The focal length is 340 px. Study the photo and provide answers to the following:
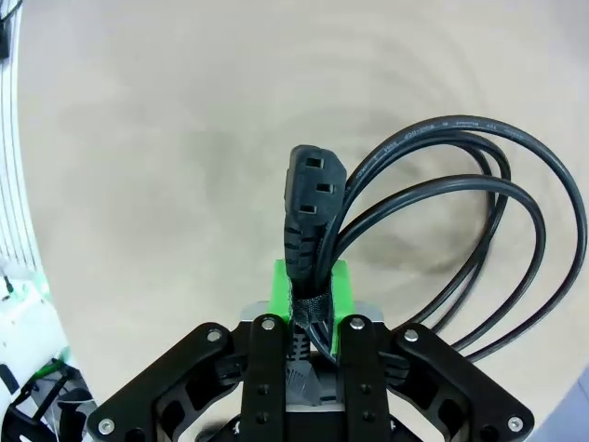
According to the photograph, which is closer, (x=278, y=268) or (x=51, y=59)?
(x=278, y=268)

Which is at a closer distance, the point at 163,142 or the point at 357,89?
the point at 357,89

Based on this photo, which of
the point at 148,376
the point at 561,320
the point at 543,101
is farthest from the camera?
the point at 561,320

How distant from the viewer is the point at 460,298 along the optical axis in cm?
22.0

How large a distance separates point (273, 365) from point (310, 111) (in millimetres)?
146

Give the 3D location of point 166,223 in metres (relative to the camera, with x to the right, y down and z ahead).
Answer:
(-0.094, 0.002, 0.232)

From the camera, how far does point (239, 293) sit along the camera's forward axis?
0.245m

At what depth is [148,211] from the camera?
0.230 meters

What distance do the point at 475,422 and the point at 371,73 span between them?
0.175m

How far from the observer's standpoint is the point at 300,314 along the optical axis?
0.134 metres

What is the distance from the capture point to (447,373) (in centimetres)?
8.3

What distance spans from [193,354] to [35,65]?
0.271 m

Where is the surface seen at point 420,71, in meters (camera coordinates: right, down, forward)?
(0.072, -0.087, 0.171)

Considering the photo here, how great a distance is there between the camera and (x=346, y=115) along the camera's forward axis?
0.614ft

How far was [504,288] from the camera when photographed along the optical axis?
0.212 metres

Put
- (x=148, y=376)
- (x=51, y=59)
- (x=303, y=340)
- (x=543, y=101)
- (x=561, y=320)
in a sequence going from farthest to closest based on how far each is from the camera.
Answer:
(x=561, y=320), (x=51, y=59), (x=543, y=101), (x=303, y=340), (x=148, y=376)

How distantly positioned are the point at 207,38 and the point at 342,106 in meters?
0.093

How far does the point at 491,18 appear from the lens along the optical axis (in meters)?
0.149

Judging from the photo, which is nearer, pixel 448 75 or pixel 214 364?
pixel 214 364

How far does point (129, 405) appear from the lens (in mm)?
73

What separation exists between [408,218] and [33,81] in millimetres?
314

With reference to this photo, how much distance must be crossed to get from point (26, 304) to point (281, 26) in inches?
24.01

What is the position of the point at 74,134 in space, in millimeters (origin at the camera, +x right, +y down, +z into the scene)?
(-170, -68, 215)
